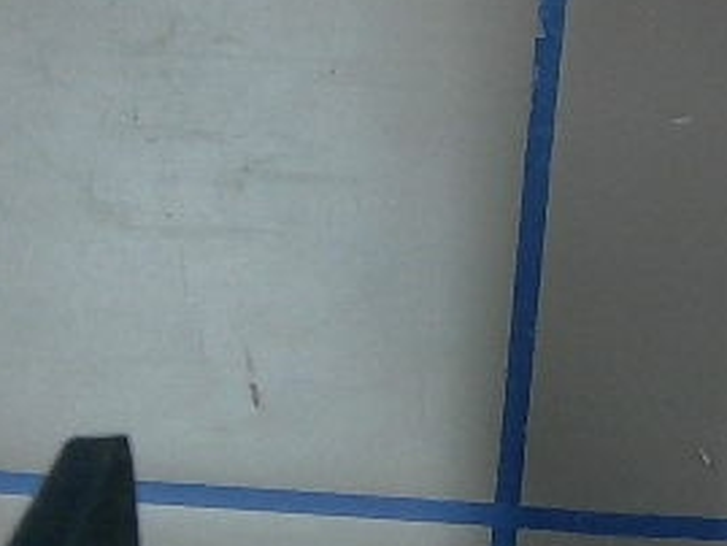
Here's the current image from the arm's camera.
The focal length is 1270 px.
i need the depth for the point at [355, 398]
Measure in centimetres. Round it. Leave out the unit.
50
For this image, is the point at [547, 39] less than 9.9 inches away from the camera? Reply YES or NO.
NO.
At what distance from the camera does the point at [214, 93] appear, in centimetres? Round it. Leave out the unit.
46
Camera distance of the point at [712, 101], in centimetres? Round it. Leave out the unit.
45
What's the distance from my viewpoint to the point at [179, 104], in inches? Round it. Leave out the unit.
18
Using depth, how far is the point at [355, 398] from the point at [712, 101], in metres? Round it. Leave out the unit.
0.18
